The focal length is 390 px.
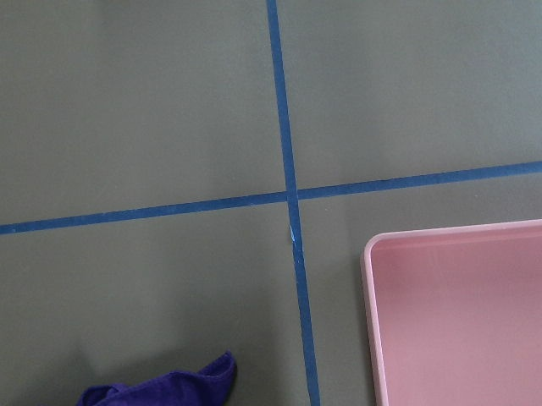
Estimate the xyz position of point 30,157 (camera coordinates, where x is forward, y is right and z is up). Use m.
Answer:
(0.414, -0.257, 0.047)

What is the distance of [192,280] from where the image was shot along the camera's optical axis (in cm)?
38.3

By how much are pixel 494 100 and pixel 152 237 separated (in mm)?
360

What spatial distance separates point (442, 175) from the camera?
1.222 ft

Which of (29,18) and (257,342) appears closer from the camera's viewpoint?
(257,342)

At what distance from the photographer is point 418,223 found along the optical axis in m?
0.37

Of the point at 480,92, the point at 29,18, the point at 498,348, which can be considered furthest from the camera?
the point at 29,18

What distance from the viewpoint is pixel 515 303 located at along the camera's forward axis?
34.9cm

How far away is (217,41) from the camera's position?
0.41m

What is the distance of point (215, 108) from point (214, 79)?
0.03 m

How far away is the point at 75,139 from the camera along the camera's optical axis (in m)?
0.41

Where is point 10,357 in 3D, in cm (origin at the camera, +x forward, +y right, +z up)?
(39.0, -26.2, -15.6)

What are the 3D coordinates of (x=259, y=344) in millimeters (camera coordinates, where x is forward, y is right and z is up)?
(369, -12, -135)

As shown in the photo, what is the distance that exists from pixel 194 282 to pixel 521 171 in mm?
328

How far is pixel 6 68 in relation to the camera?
43.1 cm

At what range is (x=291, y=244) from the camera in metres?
0.38

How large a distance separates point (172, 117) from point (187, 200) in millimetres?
89

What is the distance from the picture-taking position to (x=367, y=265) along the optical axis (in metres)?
0.27

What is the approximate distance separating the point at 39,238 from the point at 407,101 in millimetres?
397

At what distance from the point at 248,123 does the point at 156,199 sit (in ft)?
0.40

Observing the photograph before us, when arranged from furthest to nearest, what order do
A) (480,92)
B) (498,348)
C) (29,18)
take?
1. (29,18)
2. (480,92)
3. (498,348)

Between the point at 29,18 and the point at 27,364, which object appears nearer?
the point at 27,364
